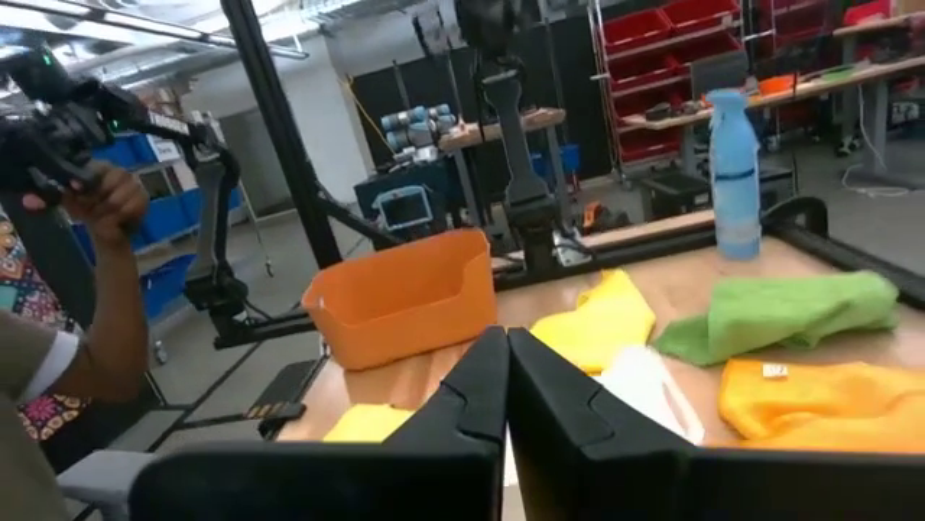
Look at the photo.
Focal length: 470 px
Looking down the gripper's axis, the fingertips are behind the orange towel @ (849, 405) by 20 centimeters.
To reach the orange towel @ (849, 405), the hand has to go right.
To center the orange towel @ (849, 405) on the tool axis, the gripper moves 29 centimeters to the right and 18 centimeters down.
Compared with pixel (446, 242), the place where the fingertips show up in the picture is lower.
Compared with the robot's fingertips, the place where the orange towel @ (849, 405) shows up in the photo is lower.
